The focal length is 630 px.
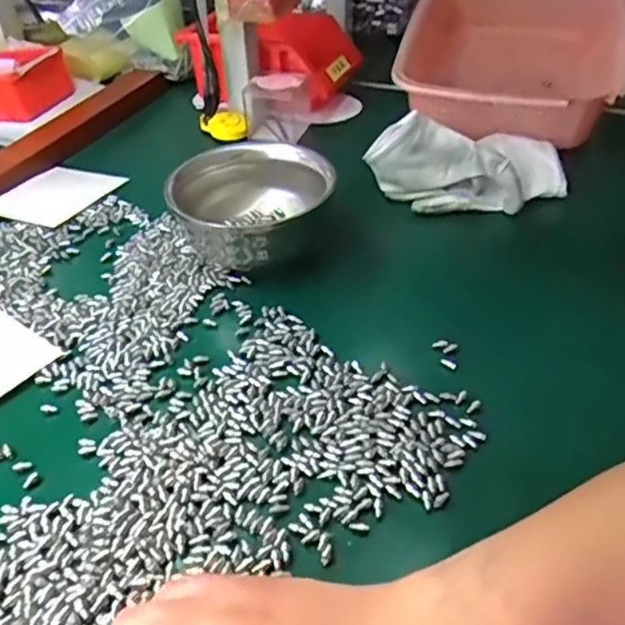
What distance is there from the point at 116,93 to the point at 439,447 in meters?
0.59

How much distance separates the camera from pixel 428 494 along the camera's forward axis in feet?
1.08

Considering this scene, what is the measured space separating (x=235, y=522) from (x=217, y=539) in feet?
0.04

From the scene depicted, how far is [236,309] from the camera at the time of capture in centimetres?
45.6

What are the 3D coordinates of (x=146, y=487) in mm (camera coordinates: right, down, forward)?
(-90, 95, 341)

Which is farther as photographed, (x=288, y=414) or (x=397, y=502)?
(x=288, y=414)

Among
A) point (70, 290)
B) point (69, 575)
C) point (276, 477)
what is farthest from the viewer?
point (70, 290)

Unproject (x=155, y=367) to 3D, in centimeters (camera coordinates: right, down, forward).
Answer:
(-10.4, 3.6, 41.3)

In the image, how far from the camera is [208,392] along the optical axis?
1.295 feet

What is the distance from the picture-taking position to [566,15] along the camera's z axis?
768 millimetres

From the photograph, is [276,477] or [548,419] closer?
[276,477]

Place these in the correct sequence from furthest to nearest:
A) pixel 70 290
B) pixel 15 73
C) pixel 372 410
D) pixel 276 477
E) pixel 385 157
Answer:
1. pixel 15 73
2. pixel 385 157
3. pixel 70 290
4. pixel 372 410
5. pixel 276 477

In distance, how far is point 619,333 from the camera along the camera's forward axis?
51.5 cm

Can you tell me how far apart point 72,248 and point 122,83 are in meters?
0.32

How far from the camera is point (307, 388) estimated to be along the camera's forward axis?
1.289 ft

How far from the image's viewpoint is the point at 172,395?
0.40m

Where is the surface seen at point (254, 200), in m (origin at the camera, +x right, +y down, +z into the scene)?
(-0.048, -0.093, 0.517)

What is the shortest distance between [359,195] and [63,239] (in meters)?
0.26

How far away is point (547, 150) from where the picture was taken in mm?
568

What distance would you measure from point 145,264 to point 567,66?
0.61 meters

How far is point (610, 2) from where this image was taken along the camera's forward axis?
2.129 ft

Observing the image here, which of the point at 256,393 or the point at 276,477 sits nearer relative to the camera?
the point at 276,477

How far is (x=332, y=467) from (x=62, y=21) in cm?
67.1
